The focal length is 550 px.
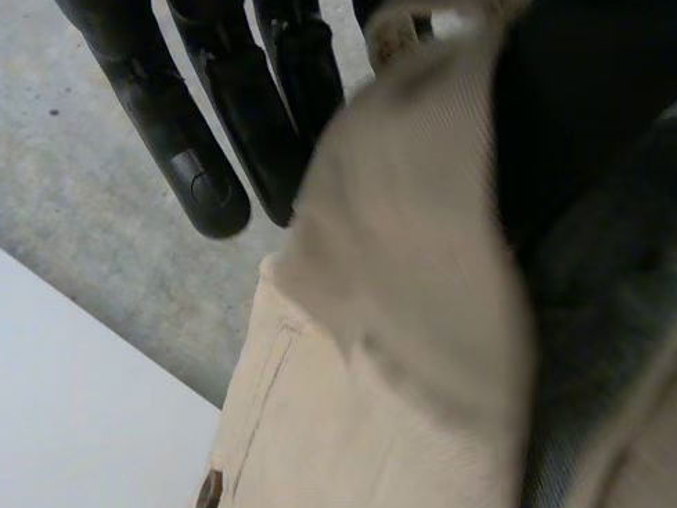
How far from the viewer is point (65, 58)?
18.53 inches

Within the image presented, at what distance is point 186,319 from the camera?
1.529ft

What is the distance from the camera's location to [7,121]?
1.580ft

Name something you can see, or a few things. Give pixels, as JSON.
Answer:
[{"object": "beige garment", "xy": [393, 356]}]

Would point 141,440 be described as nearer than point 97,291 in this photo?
Yes

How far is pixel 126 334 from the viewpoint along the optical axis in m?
0.475

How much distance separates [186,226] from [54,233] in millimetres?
120

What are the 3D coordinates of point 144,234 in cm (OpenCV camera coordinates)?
(-16.3, -1.7, 46.8)

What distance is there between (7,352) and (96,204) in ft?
0.441

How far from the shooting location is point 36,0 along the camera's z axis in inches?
18.61

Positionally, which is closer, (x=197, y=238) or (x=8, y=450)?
(x=8, y=450)

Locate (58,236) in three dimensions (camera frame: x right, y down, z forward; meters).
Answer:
(-0.241, -0.016, 0.480)

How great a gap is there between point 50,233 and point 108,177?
2.83 inches

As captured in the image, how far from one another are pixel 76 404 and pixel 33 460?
4.3cm

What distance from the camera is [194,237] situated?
0.461m

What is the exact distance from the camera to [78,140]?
473 millimetres

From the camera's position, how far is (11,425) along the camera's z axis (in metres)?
0.388
